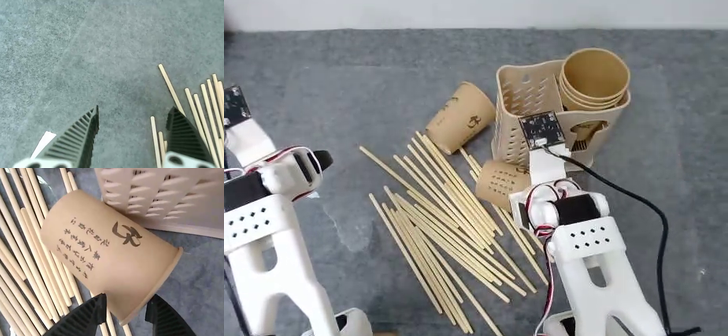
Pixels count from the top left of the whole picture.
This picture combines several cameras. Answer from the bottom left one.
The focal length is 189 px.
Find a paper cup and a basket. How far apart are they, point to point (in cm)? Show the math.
Paper cup: pixel (109, 261), depth ≈ 12.3 cm
Basket: pixel (171, 197), depth ≈ 11.6 cm
Offset across the image ≈ 5.4 cm
Depth offset = 12.3 - 11.6 = 0.7 cm
Total distance = √(offset across the image² + depth offset²) = √(5.4² + 0.7²) = 5.4 cm
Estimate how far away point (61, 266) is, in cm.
18.6
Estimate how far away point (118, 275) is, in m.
0.121
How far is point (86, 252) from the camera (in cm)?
13.0
